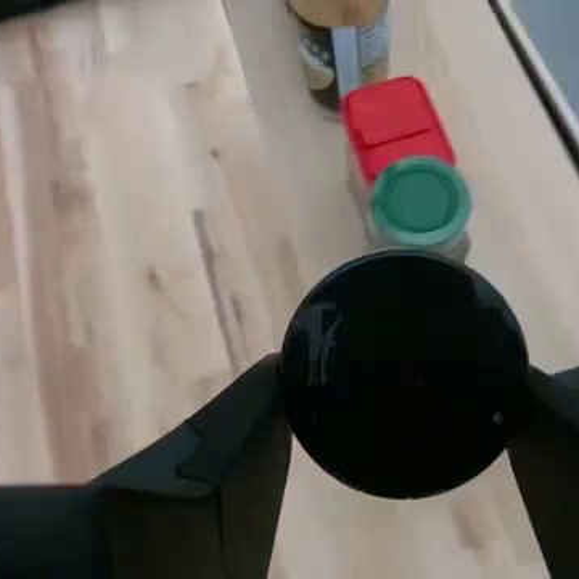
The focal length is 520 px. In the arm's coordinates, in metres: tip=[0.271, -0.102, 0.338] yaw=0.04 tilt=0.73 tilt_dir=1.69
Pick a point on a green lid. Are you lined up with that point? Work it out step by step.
Green lid: pixel (422, 195)
Spot straight below the gripper: (401, 383)
Gap right in the picture ≈ 0.014 m
Gap up in the picture ≈ 0.103 m
Picture right, in the arm's axes = (cos(yaw), sin(yaw)) = (cos(0.04), sin(0.04)) = (0.999, 0.040)
Picture up, in the arm's axes = (-sin(yaw), cos(yaw)) = (-0.040, 0.999)
Move = gap right × picture right + gap up × picture up = 0.014 × (0.999, 0.040) + 0.103 × (-0.040, 0.999) = (0.010, 0.103) m
New position = tip + move = (0.271, -0.102) + (0.010, 0.103) = (0.281, 0.001) m
Length of the move = √(0.010² + 0.103²) = 0.103 m
Lined up (within 0.02 m)? 0.103 ≥ 0.02, so no
